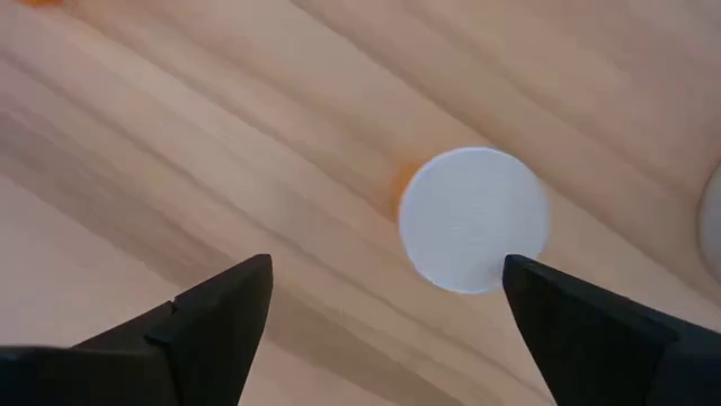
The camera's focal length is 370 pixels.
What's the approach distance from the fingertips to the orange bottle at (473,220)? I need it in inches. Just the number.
0.4
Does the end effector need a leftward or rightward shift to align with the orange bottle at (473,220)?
right
